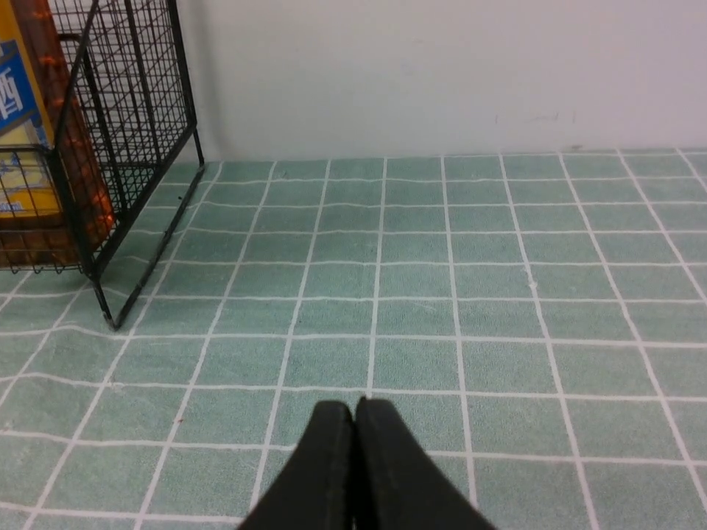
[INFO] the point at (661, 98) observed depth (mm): 547
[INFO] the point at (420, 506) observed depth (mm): 73
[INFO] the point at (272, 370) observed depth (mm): 360
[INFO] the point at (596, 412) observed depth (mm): 328
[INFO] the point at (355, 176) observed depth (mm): 551
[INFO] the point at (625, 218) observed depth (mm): 478
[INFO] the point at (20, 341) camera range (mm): 386
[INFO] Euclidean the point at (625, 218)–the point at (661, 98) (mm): 133
